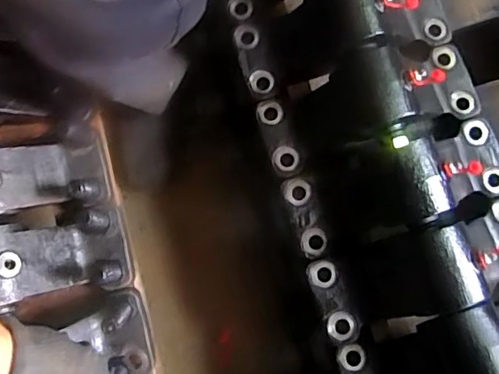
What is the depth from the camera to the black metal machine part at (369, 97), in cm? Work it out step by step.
Edges: (259, 130), (447, 78)
Physical size across the view ≈ 18.9 cm
Size in the image = √((447 − 259)² + (130 − 78)²) = 195 px
Focal length ≈ 520 px
Distance from the camera = focal length × physical size / size in the image = 520 × 18.9 / 195 = 50.4 cm
